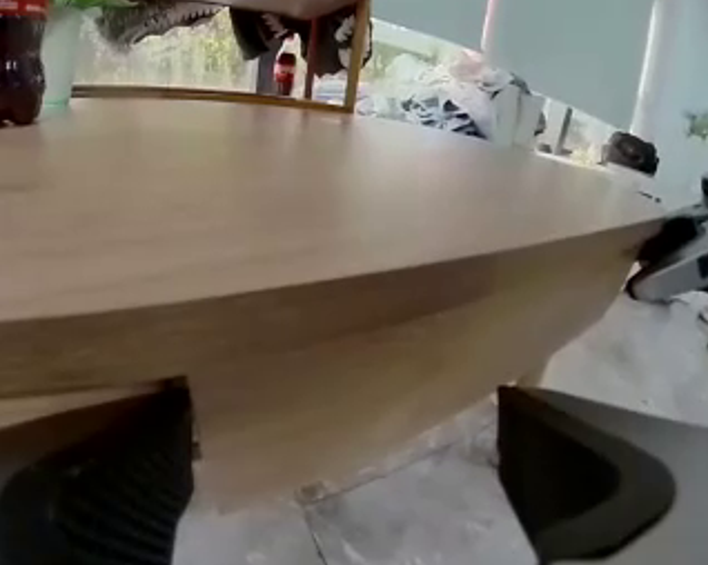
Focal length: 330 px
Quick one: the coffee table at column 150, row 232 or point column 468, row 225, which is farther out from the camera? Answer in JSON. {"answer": "point column 468, row 225"}
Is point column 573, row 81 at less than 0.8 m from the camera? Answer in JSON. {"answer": false}
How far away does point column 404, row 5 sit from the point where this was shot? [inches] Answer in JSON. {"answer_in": 35.8}
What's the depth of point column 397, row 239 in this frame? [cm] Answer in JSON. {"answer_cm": 8.2}
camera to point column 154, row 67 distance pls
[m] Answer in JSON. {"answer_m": 0.824}
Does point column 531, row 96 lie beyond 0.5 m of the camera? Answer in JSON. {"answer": true}
